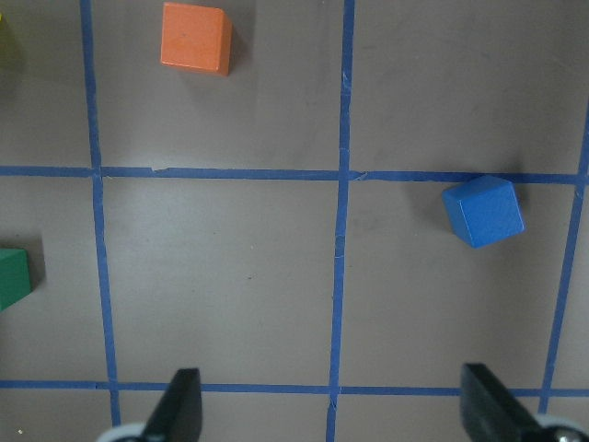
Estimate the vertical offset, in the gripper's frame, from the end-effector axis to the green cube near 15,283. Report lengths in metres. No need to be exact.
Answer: down 0.03m
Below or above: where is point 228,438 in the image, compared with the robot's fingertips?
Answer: below
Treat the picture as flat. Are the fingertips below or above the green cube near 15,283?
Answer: below
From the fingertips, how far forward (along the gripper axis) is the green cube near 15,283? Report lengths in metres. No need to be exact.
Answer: 0.26m
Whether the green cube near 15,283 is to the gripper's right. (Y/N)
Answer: N
